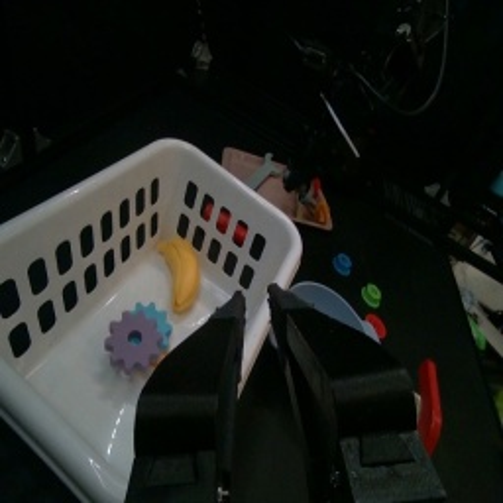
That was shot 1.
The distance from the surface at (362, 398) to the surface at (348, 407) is 0.4 centimeters.
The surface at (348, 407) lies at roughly 7.0 centimeters from the camera.
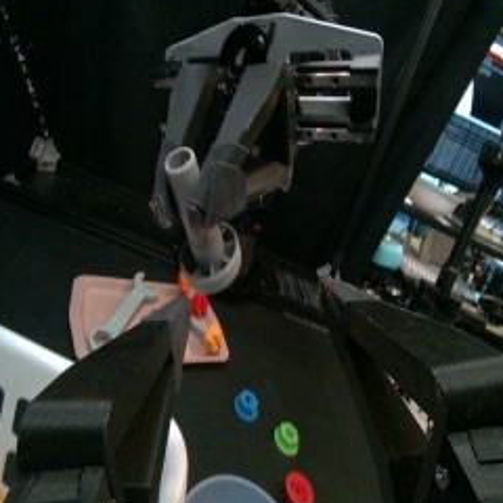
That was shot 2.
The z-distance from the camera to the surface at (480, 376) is 7.3 centimeters.
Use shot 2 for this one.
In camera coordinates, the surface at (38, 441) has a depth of 6.8 centimeters.
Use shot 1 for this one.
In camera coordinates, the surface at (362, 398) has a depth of 7.1 centimeters.
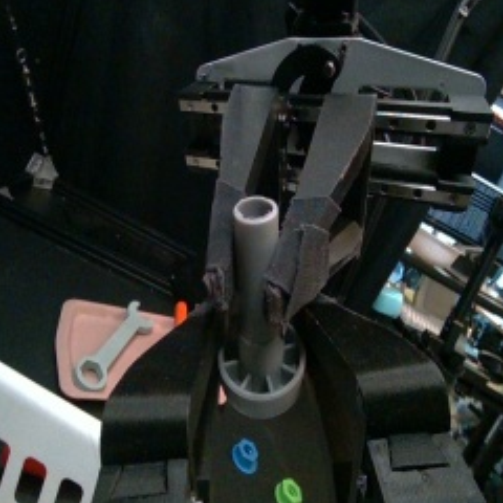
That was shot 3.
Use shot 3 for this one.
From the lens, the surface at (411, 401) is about 7.1 centimeters away.
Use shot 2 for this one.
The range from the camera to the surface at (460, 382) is 7.3 centimeters.
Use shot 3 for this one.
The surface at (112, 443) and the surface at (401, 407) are 6.2 centimeters apart.
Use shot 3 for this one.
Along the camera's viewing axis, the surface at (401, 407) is 7.1 centimeters out.
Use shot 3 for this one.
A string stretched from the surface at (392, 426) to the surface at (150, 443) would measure 5.2 centimeters.
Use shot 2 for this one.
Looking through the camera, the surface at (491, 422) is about 7.2 centimeters away.
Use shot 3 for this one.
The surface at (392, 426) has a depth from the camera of 7.1 centimeters.
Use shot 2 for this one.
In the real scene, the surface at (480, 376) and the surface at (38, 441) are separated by 9.7 centimeters, point to point.
